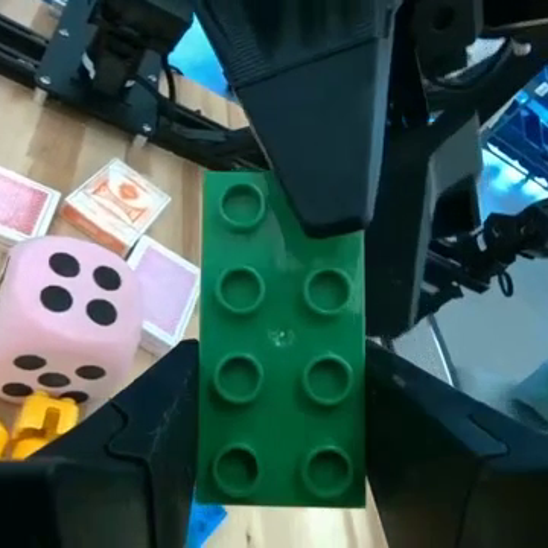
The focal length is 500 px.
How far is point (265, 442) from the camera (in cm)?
9.0
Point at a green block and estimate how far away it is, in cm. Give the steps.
Position in the image: (283, 401)
Edge pixels: (200, 339), (364, 339)
Span in pixels = 364 - 200 = 164 px
True span ≈ 3.1 cm
Distance = focal length · true span / span in pixels = 500 · 3.1 / 164 = 9.5 cm
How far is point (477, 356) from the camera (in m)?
2.530
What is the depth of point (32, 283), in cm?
26.4
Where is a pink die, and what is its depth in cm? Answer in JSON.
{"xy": [60, 341], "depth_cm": 25.7}
